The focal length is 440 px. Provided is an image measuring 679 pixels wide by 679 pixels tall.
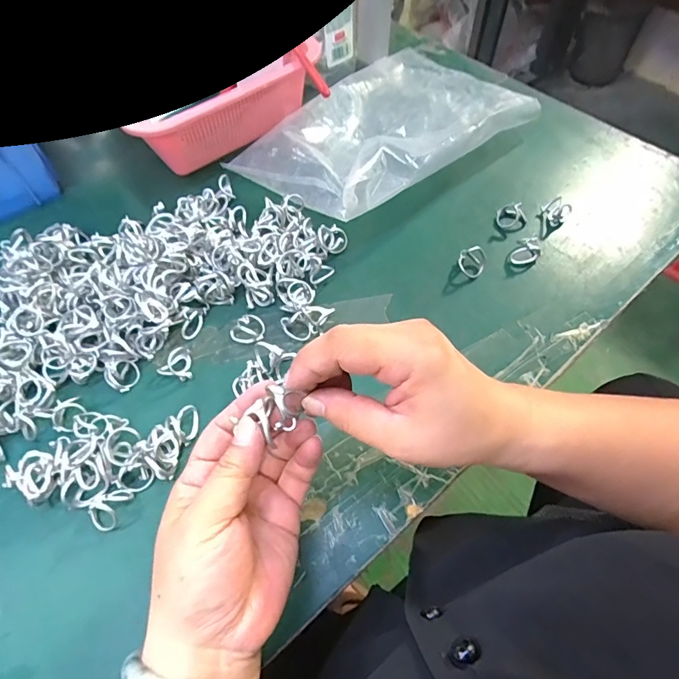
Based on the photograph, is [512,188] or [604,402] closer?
[604,402]

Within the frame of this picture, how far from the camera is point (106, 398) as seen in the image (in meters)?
0.350

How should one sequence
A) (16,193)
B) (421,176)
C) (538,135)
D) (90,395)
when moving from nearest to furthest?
(90,395) → (421,176) → (16,193) → (538,135)

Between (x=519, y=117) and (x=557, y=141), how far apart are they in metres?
0.064

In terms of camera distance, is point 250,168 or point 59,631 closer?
point 59,631

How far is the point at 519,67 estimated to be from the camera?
1674 mm

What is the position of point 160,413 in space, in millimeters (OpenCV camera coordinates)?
(-139, 57, 342)

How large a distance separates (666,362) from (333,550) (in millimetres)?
1254

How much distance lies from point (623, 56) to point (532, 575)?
6.712ft

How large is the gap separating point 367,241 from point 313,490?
9.45 inches

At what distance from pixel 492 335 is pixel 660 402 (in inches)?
5.11

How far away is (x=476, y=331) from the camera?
37.0 centimetres

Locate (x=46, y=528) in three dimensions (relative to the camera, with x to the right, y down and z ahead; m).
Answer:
(-0.199, 0.128, 0.301)

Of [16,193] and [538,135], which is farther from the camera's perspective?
[538,135]

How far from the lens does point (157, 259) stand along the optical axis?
0.372 m

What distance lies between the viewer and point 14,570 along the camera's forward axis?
288 mm

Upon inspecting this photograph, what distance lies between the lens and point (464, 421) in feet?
0.668

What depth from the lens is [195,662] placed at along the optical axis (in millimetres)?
190

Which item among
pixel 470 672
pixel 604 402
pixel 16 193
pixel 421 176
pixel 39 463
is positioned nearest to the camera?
pixel 470 672

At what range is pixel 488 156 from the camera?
48.0cm

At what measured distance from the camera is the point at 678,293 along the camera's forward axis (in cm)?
124.1

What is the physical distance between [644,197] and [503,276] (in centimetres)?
18.1

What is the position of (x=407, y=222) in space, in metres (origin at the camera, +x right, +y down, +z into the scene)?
(0.068, -0.117, 0.438)
